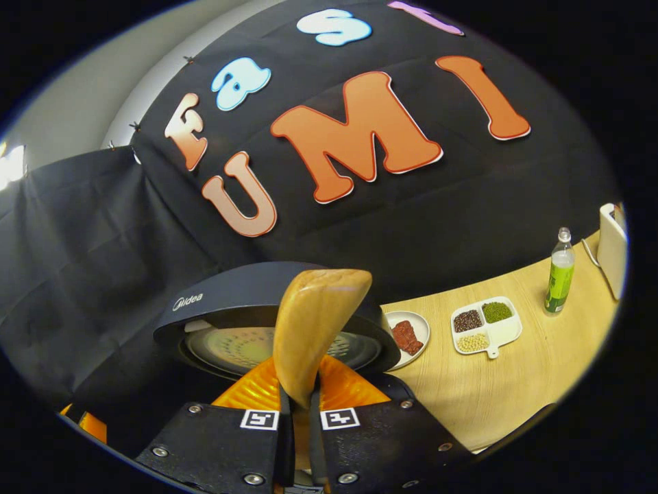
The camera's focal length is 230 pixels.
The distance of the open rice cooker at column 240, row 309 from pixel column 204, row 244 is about 79.4 cm.
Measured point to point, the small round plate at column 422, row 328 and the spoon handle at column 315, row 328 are 47.3 cm apart.
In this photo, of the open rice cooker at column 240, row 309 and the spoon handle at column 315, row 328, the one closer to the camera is the spoon handle.
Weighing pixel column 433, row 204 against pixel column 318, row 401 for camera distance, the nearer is pixel column 318, row 401.
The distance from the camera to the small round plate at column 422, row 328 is 45.1 cm.
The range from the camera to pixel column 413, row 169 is 46.3 cm.
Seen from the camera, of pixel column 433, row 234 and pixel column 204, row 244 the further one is pixel column 204, row 244.
